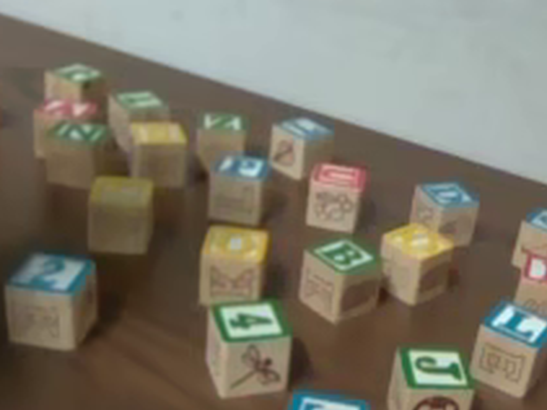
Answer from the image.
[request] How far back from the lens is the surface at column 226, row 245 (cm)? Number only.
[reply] 43.0
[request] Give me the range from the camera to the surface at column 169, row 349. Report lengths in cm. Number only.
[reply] 40.2
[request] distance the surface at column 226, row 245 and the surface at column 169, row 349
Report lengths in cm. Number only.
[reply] 5.9
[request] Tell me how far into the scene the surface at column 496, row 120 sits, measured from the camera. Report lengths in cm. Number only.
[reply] 62.3
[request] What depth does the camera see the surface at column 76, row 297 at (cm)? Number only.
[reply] 38.9
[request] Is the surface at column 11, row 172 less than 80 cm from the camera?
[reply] yes
